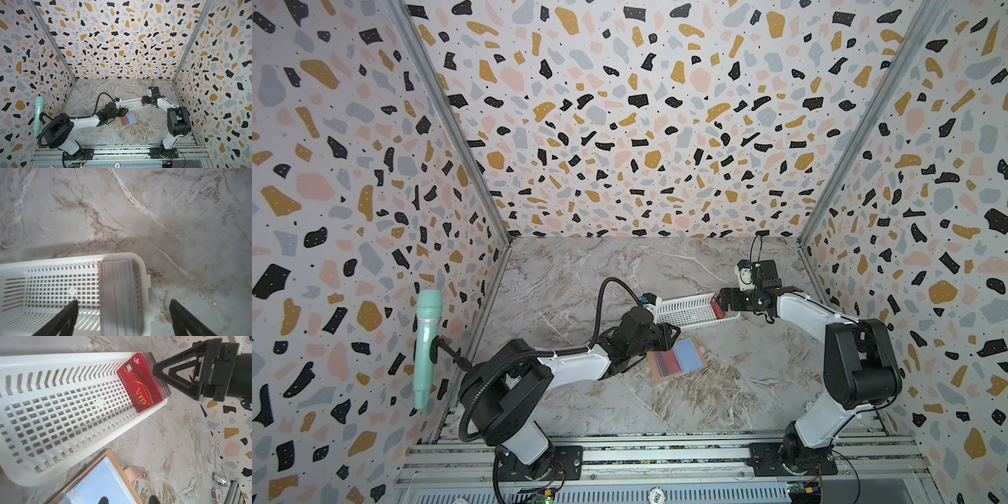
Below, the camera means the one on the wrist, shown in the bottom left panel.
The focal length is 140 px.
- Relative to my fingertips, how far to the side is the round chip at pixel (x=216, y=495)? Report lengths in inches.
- 9.4 in to the right
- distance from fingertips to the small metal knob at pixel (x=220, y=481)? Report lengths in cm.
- roughly 43.8 cm
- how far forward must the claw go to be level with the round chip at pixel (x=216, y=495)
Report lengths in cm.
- roughly 20.0 cm
